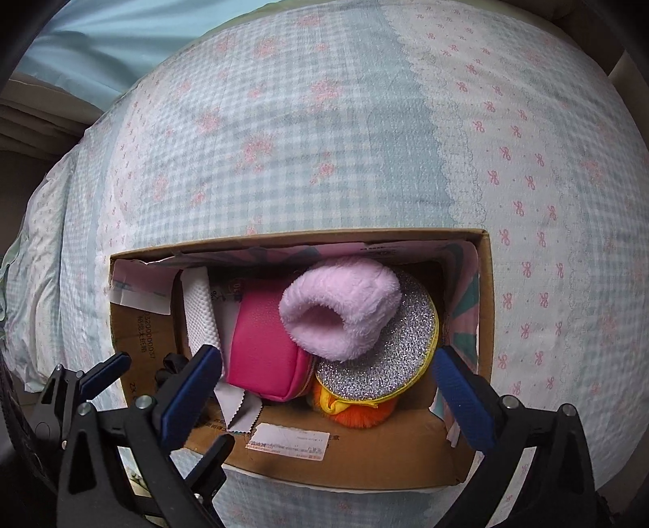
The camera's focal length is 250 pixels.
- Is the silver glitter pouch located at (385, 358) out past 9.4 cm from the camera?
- Yes.
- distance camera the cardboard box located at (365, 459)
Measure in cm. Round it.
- 15 cm.
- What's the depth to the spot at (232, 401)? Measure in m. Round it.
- 0.20 m.
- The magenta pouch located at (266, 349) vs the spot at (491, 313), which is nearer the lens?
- The spot at (491, 313).
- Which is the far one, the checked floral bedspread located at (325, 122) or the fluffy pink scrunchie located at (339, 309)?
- The checked floral bedspread.
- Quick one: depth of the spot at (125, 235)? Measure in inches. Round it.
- 12 in.
